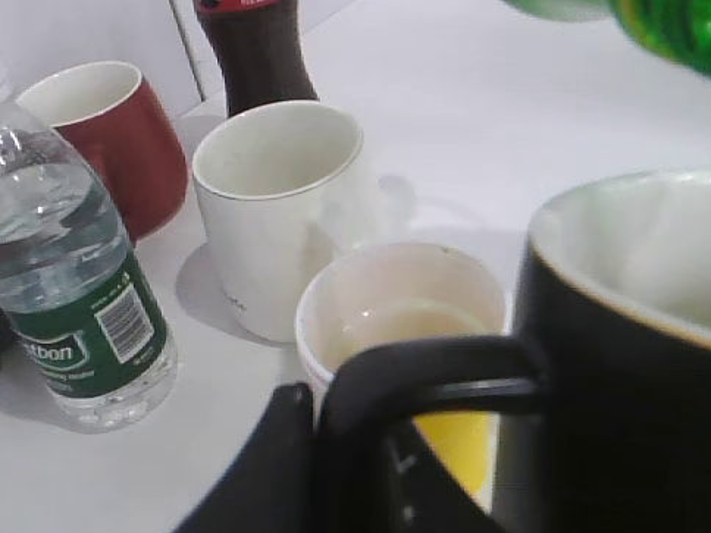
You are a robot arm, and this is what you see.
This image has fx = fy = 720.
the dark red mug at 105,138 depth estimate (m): 0.406
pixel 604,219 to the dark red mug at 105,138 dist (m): 0.346
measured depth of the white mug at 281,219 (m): 0.311
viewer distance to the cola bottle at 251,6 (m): 0.404
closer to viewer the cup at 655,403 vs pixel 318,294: cup at 655,403
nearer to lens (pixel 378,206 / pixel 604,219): pixel 604,219
